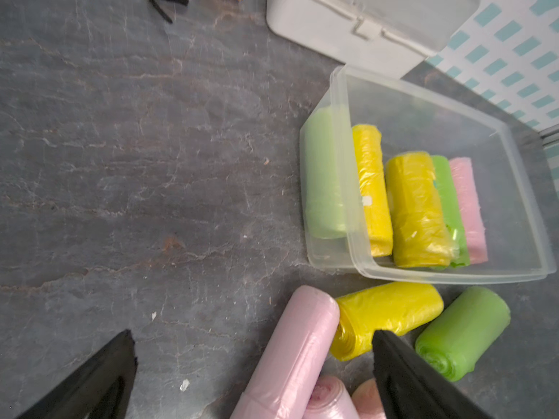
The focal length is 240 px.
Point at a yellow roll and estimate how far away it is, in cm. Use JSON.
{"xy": [367, 134], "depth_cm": 28.5}
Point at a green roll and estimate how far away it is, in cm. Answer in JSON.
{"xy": [441, 164], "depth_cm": 33.3}
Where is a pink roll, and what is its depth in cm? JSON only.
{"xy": [270, 408], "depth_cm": 18.0}
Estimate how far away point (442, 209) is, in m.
0.308
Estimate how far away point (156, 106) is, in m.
0.258
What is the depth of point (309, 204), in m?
0.265
